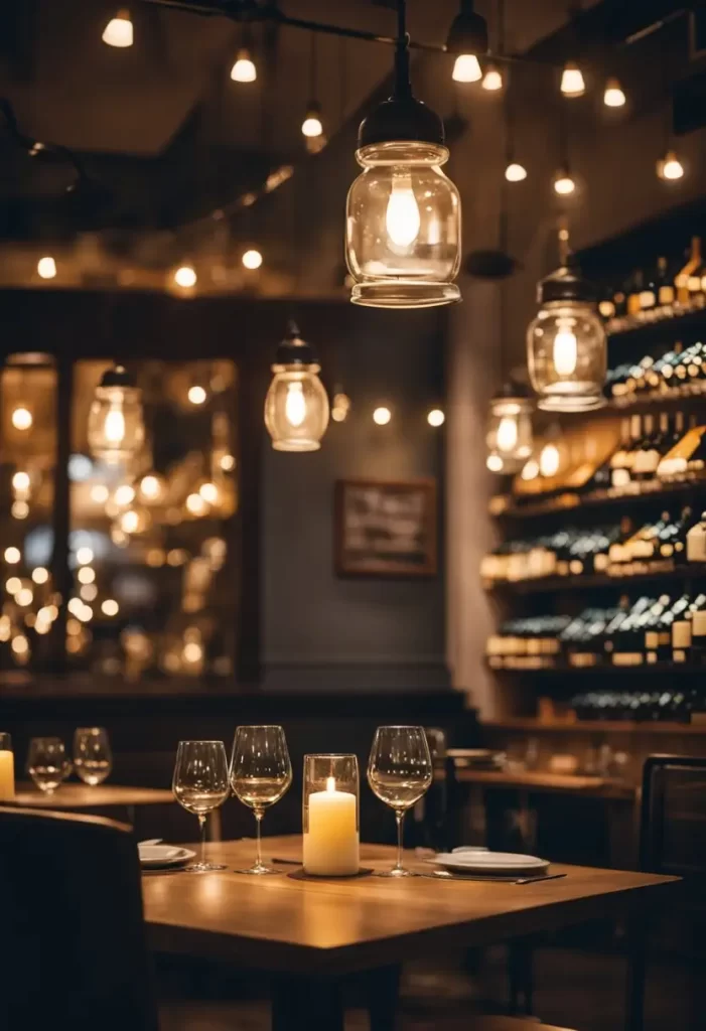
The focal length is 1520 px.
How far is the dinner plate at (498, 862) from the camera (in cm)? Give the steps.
Edges: (433, 859), (550, 865)
Physical span ≈ 19.9 cm
Span in pixels = √((550 - 433)² + (865 - 859)²) = 117 px
Distance from the camera = focal length · physical span / span in pixels = 1520 · 19.9 / 117 = 258.5 cm
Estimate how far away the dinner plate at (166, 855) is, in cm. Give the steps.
Edges: (138, 855), (195, 856)
Physical span ≈ 10.1 cm
Span in pixels = √((195 - 138)² + (856 - 855)²) = 57 px
Distance from the camera = focal length · physical span / span in pixels = 1520 · 10.1 / 57 = 269.3 cm
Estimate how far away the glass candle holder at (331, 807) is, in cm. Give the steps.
Edges: (331, 754), (330, 876)
Physical span ≈ 20.1 cm
Span in pixels = √((331 - 330)² + (876 - 754)²) = 122 px
Distance from the camera = focal length · physical span / span in pixels = 1520 · 20.1 / 122 = 250.4 cm
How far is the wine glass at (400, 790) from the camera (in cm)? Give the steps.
Edges: (399, 725), (399, 876)
Physical span ≈ 24.9 cm
Span in pixels = 876 - 725 = 151 px
Distance from the camera = focal length · physical span / span in pixels = 1520 · 24.9 / 151 = 250.6 cm
